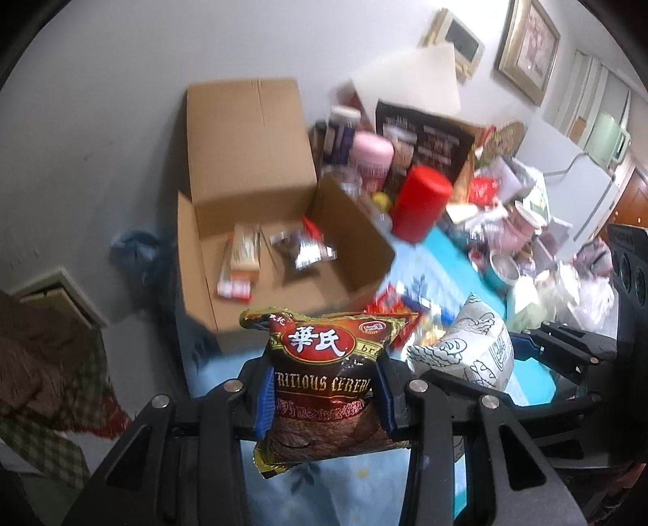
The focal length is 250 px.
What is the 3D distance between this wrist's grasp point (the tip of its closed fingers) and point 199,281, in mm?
198

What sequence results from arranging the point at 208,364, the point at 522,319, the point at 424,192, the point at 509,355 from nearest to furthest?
the point at 509,355, the point at 208,364, the point at 522,319, the point at 424,192

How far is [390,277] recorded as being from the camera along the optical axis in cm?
44.1

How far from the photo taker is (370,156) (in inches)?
18.81

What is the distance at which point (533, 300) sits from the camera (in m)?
0.403

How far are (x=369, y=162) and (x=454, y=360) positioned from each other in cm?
47.4

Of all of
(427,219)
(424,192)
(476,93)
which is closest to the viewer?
(424,192)

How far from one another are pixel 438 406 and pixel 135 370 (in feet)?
2.323

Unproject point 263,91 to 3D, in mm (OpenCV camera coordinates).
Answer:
(-115, -349, 373)

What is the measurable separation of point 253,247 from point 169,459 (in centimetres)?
33.8

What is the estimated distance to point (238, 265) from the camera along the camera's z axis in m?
0.338

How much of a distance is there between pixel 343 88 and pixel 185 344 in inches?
23.25

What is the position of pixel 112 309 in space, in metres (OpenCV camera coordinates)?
(-0.714, 0.120, 0.613)

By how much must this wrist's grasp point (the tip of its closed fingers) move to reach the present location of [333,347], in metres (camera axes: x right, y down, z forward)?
(0.004, -0.008, -0.043)

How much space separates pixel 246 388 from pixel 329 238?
389 mm

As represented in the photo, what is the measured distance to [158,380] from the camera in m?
0.489

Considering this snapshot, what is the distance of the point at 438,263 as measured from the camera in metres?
0.487

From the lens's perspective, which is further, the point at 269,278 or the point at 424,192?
the point at 424,192

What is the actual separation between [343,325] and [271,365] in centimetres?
3.2

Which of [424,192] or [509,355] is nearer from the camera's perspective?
[509,355]

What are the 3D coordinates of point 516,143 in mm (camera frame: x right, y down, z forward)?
(690, -464, 590)

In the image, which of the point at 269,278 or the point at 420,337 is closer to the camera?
the point at 420,337

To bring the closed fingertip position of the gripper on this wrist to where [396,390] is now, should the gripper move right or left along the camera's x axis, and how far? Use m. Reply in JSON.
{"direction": "right", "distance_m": 0.025}

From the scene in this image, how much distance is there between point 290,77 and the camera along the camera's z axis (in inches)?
15.32

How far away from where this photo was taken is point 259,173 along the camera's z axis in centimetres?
39.1

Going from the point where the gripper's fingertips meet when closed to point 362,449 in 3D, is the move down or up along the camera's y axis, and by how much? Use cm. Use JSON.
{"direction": "down", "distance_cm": 3.9}

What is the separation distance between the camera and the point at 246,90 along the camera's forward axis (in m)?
0.359
